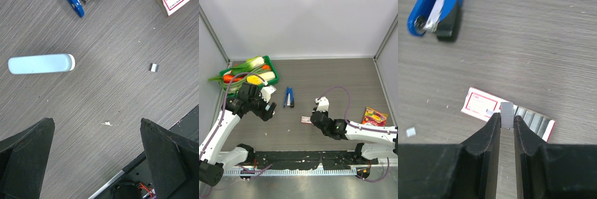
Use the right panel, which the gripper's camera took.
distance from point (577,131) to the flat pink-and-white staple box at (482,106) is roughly 14.2 cm
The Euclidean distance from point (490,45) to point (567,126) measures 17.5 cm.
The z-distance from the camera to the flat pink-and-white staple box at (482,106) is 24.1 cm.
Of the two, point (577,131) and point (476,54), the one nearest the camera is point (577,131).
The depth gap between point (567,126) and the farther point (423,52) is 5.3 cm.
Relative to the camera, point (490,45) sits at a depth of 26.6 cm.
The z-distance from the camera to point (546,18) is 25.9 cm.
